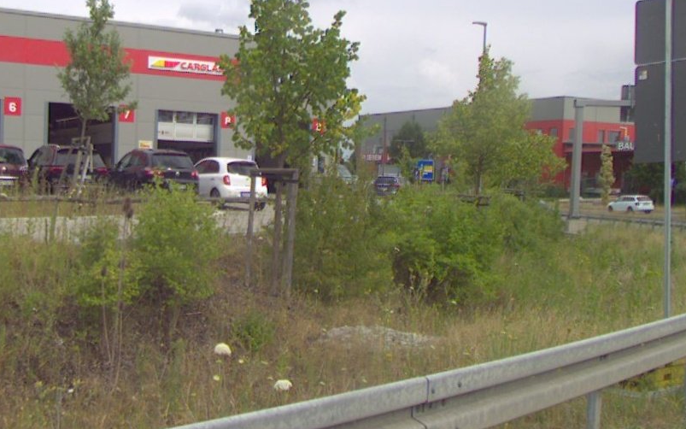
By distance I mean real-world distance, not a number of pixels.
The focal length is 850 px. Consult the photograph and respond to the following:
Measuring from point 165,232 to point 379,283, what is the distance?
15.5ft

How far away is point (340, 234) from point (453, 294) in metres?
5.80

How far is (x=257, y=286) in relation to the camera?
42.0ft

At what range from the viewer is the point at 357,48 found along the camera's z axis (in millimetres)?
12685

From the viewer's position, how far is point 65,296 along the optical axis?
35.9ft

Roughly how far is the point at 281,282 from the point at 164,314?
2.20 meters

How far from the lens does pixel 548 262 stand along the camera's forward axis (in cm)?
2651

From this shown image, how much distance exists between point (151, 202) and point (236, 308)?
1.98m

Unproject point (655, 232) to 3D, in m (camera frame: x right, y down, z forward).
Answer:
(13.22, 0.77, 40.32)

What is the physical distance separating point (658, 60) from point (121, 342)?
22.3 ft

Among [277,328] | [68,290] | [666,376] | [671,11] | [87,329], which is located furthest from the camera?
[277,328]

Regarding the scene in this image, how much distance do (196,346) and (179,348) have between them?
55 centimetres

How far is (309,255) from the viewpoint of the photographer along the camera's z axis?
13700mm

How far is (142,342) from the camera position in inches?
427

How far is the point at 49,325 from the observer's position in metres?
9.61

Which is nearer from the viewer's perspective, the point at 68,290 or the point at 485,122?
the point at 68,290

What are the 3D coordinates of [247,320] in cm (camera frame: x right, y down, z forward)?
(-134, 141, 1169)

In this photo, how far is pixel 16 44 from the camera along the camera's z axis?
3249 centimetres

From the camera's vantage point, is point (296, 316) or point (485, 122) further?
point (485, 122)

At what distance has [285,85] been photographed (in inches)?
494

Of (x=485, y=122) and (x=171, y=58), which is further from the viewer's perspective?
(x=171, y=58)

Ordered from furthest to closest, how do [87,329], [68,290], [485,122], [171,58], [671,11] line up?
[171,58] > [485,122] > [87,329] > [68,290] > [671,11]

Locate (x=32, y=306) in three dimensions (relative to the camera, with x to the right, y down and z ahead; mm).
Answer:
(-3980, 1144, 10379)
